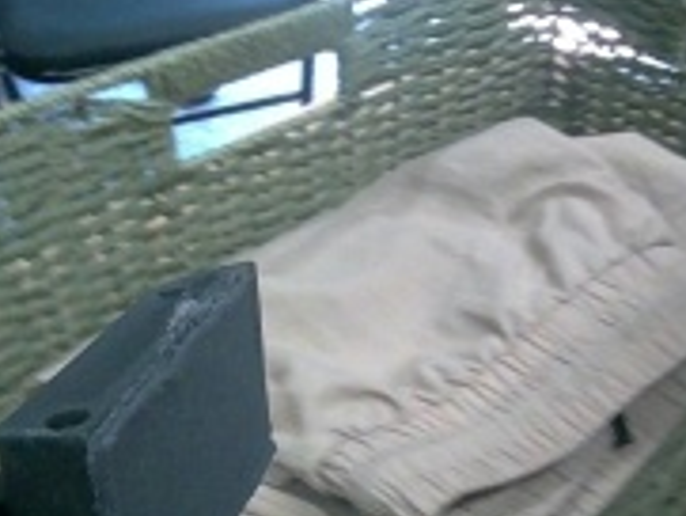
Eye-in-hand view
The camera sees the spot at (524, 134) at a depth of 0.37 m.
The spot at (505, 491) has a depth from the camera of 0.25 m.
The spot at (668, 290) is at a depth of 0.31 m.
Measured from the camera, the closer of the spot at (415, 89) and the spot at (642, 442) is the spot at (642, 442).
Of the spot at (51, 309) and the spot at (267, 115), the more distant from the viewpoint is the spot at (267, 115).
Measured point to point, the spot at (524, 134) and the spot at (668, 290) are 0.10 m apart.
